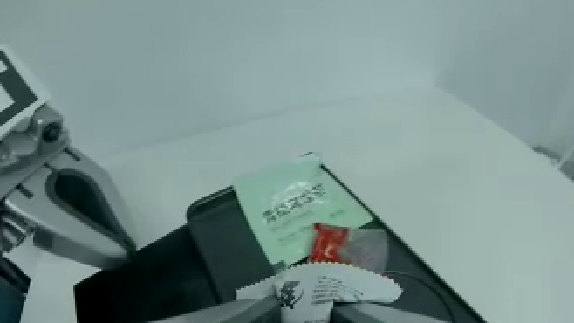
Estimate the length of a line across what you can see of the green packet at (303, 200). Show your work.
Physical size ≈ 8.6 cm
Edges: (251, 230), (336, 182)
Size in pixels = √((336 − 251)² + (230 − 182)²) = 98 px
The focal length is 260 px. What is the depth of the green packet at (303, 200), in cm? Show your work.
Depth = focal length × physical size ÷ size in pixels = 260 × 8.6 ÷ 98 = 22.8 cm
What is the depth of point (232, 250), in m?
0.198
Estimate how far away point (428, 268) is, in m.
0.178
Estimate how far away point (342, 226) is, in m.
0.210
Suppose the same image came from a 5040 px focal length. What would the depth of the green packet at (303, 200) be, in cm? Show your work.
Depth = focal length × physical size ÷ size in pixels = 5040 × 8.6 ÷ 98 = 442.3 cm
